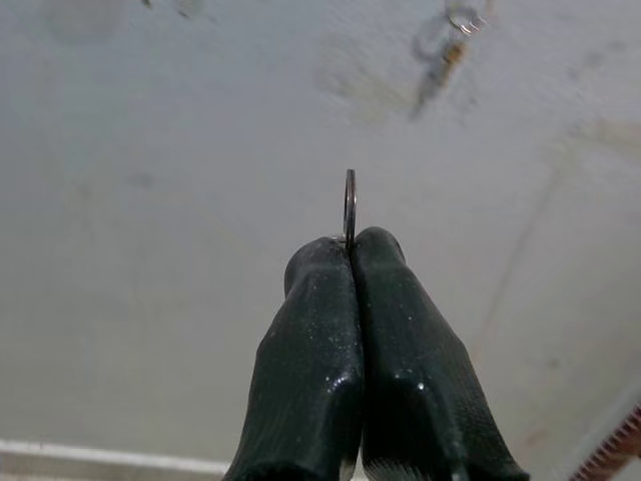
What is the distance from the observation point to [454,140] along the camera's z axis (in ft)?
1.377

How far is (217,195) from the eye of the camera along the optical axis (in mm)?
479

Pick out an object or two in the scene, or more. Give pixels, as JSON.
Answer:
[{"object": "thin metal key ring", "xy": [350, 205]}]

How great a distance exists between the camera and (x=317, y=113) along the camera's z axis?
41.8 centimetres

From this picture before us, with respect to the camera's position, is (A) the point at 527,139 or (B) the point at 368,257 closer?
(B) the point at 368,257

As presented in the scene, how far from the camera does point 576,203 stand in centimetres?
44.6

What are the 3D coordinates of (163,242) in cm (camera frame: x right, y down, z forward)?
(-20.0, 1.0, 51.8)

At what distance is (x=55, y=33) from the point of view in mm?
413

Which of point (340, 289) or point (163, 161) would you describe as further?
point (163, 161)

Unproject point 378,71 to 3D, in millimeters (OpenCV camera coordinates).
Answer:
(57, -158, 392)

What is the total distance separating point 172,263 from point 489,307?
41.9 centimetres

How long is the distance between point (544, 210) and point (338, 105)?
0.260 metres

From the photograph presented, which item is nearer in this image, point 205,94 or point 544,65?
point 544,65

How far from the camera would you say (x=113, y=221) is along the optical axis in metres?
0.512

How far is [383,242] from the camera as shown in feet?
0.296

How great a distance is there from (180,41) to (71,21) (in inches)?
4.41

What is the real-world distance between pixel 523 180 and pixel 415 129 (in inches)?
5.28

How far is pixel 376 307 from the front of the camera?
0.222 ft
